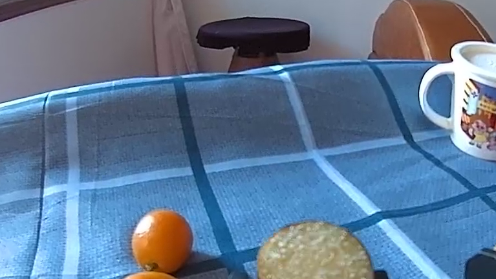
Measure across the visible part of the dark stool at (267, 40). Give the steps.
Actual size: about 52.0 cm
Endpoints: (209, 48), (310, 35)
Size in pixels = sqrt((310 - 209)^2 + (48 - 35)^2) = 102 px
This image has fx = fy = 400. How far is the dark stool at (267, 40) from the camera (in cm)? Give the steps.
Distance = focal length * actual size / size in pixels = 400 * 52.0 / 102 = 203.9 cm
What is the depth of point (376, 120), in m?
0.392
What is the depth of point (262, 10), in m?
2.287
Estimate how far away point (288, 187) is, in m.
0.310
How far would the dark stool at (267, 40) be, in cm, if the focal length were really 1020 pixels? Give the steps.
Distance = focal length * actual size / size in pixels = 1020 * 52.0 / 102 = 520.0 cm
